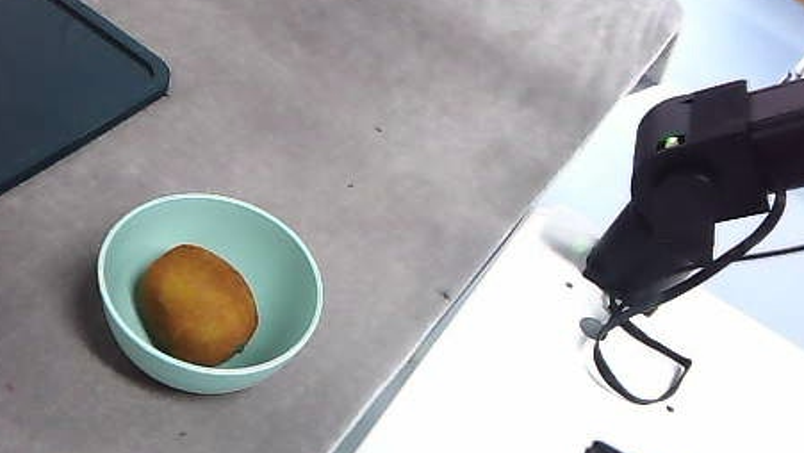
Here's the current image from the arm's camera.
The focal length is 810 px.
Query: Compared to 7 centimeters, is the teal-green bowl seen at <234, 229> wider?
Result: Yes
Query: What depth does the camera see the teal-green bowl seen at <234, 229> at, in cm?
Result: Its depth is about 48.6 centimeters.
